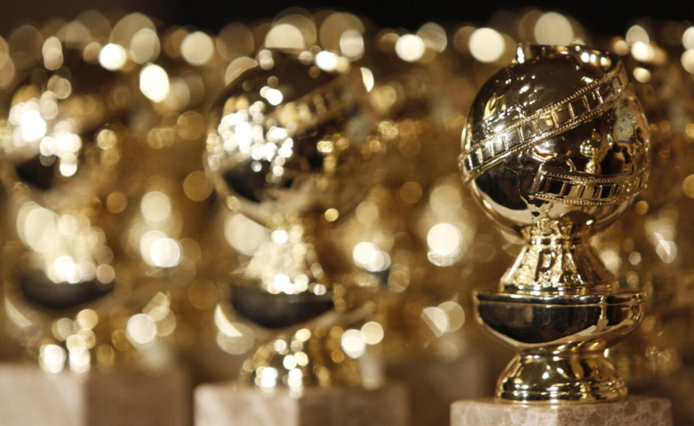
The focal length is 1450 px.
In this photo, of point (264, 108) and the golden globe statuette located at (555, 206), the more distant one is point (264, 108).
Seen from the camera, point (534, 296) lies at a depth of 0.687 m.
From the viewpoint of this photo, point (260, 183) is 0.797 m away.
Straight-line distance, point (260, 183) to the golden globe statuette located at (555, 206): 0.186 m.
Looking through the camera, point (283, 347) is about 0.816 m away.
